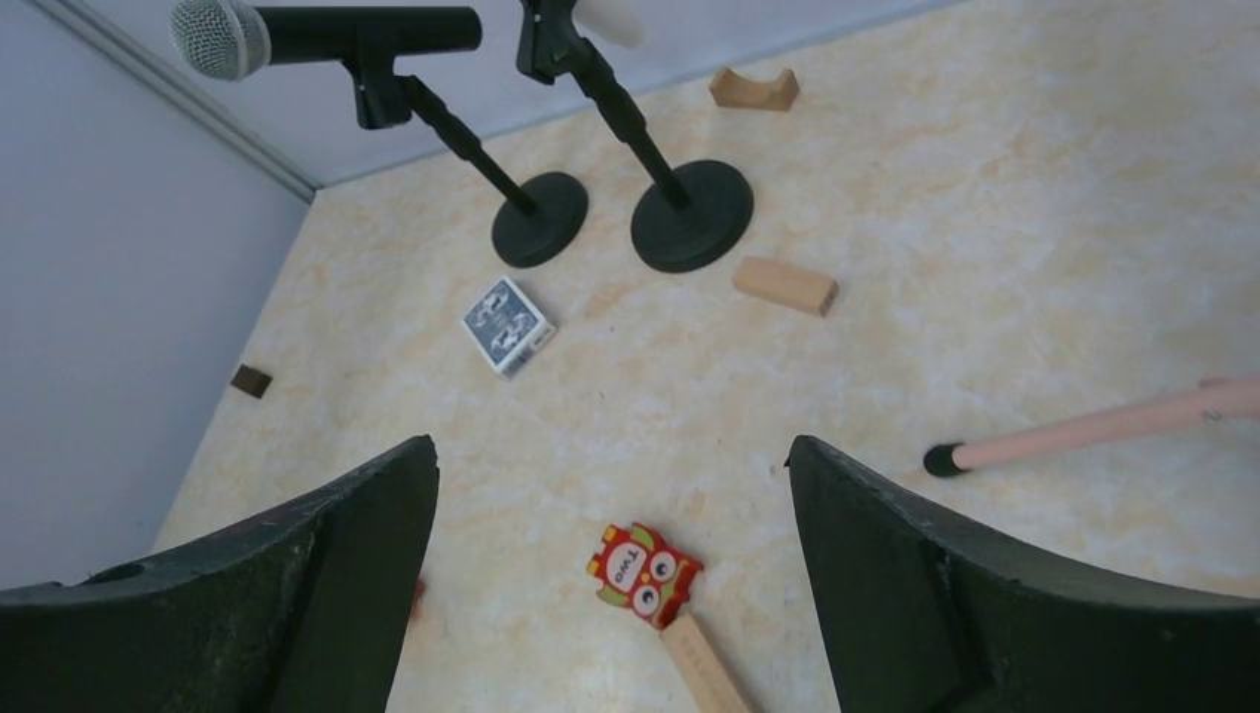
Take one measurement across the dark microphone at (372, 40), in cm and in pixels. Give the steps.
True size ~ 22.5 cm
Edge pixels: (174, 40), (480, 40)
Apparent size = 480 - 174 = 306 px
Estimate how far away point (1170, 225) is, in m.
0.37
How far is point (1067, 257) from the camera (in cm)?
39.0
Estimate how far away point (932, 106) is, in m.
0.49
